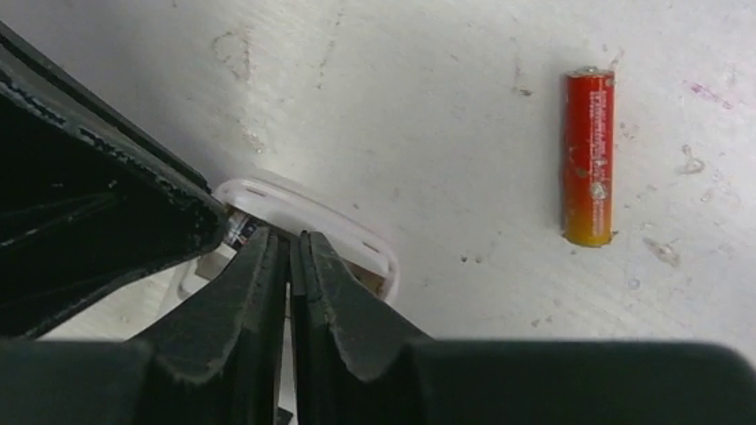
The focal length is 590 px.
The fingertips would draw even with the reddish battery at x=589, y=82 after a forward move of 2 centimeters.
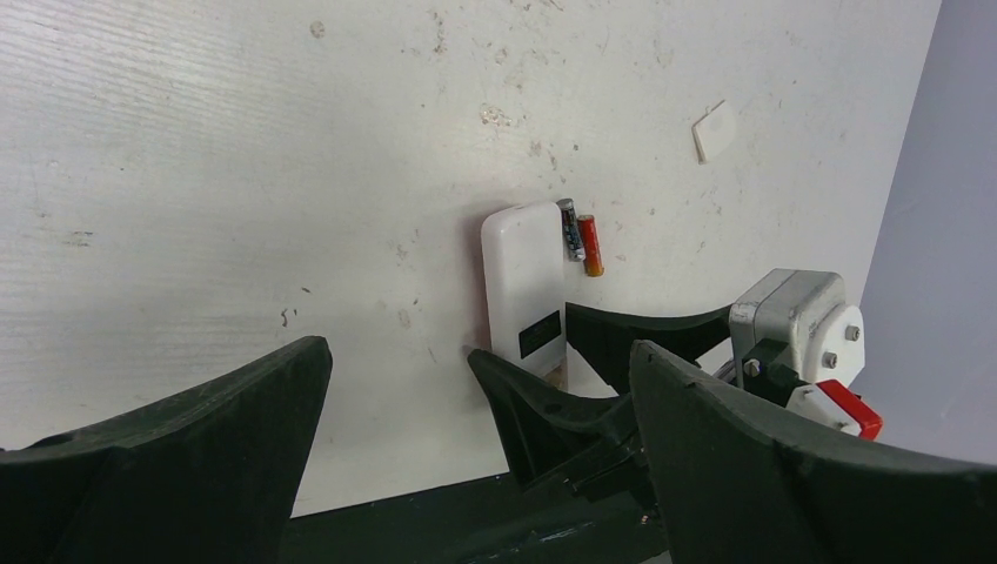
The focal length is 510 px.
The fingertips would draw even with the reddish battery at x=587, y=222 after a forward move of 16 centimeters.
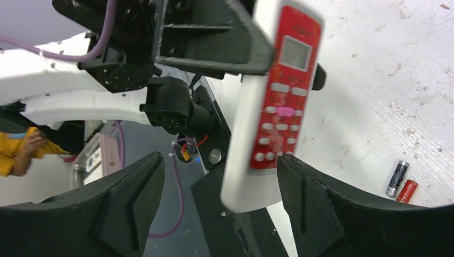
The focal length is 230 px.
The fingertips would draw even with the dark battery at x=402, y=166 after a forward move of 5 centimeters.
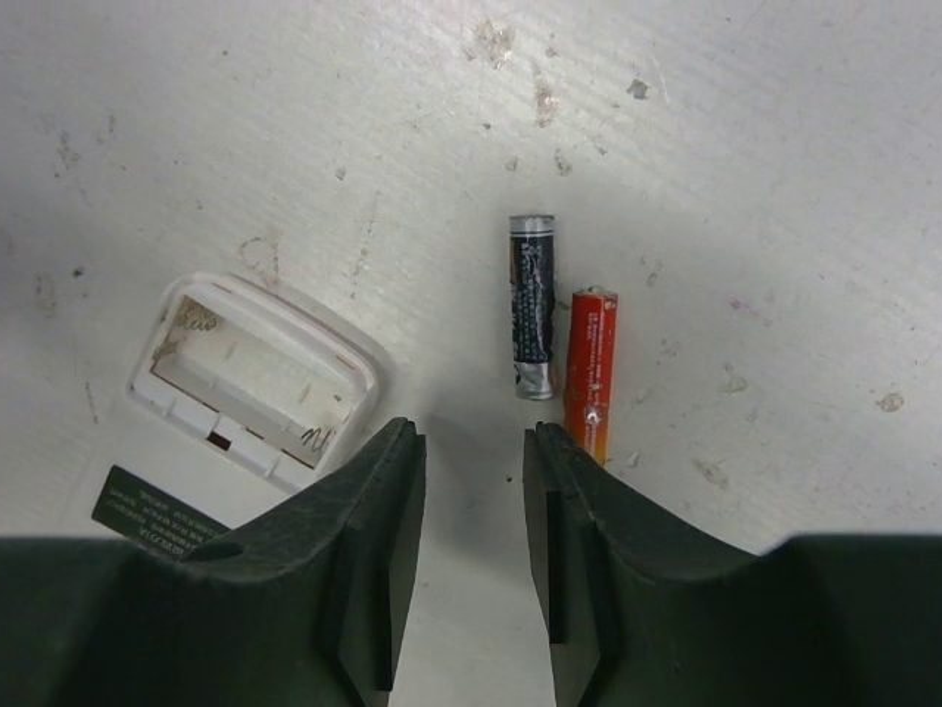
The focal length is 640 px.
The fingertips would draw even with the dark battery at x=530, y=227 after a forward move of 3 centimeters.
